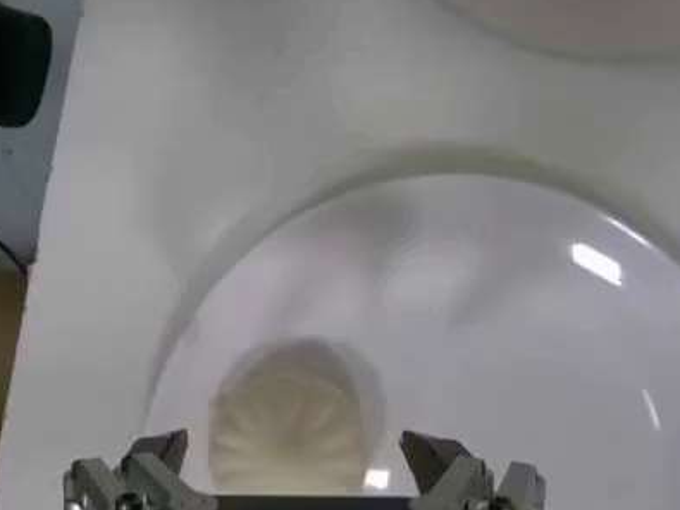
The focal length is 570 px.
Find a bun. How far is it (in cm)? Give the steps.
Position in the image: (296, 459)
Edges: (210, 434), (360, 434)
Apparent span = 360 − 210 = 150 px
Real span ≈ 7.8 cm
Distance from the camera = focal length × real span / apparent span = 570 × 7.8 / 150 = 29.6 cm
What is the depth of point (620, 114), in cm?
29.9
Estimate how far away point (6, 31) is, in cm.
75.7
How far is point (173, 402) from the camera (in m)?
0.29
